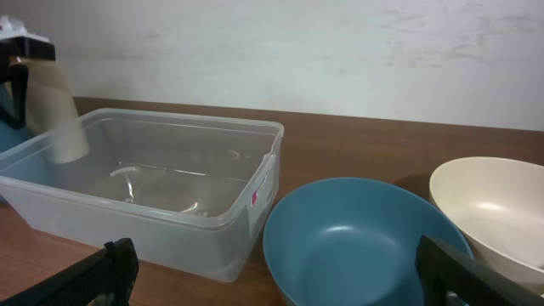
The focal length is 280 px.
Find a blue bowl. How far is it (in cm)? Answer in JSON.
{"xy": [348, 224], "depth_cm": 31.2}
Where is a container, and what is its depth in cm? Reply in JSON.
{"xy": [171, 184], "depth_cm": 42.4}
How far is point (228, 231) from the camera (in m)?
0.237
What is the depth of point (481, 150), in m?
0.465
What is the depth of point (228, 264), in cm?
26.2
